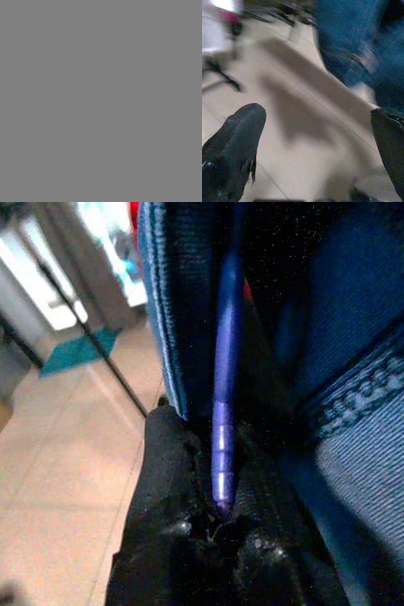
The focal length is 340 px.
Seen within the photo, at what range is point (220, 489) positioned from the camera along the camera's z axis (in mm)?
63

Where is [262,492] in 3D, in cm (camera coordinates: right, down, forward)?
(1.1, 1.6, 6.2)

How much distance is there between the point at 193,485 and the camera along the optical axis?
6.2 cm

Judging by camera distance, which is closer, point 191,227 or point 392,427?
point 191,227

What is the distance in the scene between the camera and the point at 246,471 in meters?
0.066

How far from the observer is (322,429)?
0.096 m

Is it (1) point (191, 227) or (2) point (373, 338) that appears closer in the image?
(1) point (191, 227)

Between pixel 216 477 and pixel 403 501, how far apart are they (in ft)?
0.172

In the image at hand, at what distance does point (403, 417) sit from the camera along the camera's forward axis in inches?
3.13

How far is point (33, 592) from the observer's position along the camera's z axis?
0.921 metres

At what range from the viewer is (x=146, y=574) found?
0.201ft

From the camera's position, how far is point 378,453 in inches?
3.34

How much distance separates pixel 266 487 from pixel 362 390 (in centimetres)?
3.9

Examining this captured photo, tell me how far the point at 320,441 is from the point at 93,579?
100.3 centimetres

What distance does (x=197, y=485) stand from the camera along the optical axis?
6.2cm

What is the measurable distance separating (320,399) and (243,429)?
30 millimetres

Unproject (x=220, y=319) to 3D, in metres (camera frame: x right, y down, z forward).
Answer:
(0.004, -0.016, 0.065)

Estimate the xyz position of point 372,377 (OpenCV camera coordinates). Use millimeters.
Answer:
(40, -6, 82)

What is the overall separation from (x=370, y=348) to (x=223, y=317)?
0.126 ft
